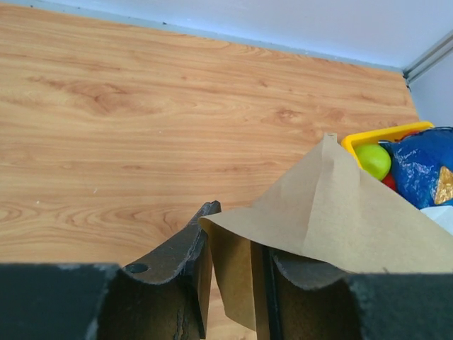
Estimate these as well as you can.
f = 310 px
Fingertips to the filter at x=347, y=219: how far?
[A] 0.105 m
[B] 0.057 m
B
